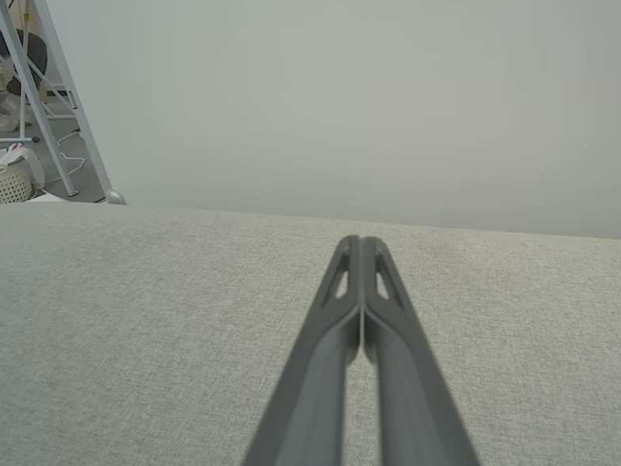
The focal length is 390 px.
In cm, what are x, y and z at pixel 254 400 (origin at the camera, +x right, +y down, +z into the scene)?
(-3.3, 9.8, 24.0)

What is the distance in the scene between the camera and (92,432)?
0.778 feet

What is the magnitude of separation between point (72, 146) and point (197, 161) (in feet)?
4.683

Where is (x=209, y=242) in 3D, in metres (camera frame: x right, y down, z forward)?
(-0.099, 0.009, 0.399)

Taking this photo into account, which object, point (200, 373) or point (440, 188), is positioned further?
point (440, 188)

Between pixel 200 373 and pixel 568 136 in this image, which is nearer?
pixel 200 373

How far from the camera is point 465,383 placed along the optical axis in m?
0.237

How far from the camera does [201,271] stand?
357mm

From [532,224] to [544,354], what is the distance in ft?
1.139

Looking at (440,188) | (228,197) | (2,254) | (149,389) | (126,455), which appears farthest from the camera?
(228,197)

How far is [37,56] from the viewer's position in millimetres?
2038

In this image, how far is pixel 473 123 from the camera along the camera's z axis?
498 mm

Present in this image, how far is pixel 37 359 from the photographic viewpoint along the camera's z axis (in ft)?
0.949

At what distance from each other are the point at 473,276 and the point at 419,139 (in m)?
0.271

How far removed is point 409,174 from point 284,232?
25.5 cm

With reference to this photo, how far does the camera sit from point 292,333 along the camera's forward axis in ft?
0.920

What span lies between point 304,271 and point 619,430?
236 millimetres

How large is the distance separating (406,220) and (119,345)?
44.2cm

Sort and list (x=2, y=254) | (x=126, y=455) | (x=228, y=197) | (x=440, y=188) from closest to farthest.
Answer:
(x=126, y=455)
(x=2, y=254)
(x=440, y=188)
(x=228, y=197)

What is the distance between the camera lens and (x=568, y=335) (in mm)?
261

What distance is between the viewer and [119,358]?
280 mm

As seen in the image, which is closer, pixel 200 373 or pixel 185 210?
pixel 200 373

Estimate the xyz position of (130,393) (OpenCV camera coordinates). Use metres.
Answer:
(-0.110, 0.099, 0.255)
